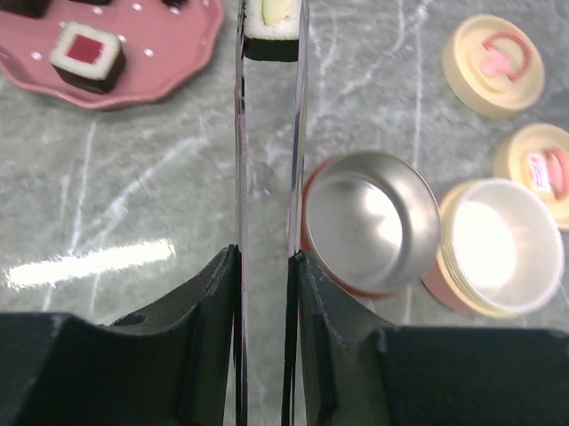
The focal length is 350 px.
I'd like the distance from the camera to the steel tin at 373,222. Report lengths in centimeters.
The depth is 30.8 cm.

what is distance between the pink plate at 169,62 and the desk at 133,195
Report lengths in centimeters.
That's roughly 12.0 cm.

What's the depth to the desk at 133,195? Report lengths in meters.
Roughly 0.277 m.

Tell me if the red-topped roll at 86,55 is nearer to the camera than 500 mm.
Yes

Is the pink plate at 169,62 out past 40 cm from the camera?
No

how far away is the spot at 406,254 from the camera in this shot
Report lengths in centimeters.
It's roughly 29.6 cm from the lens.

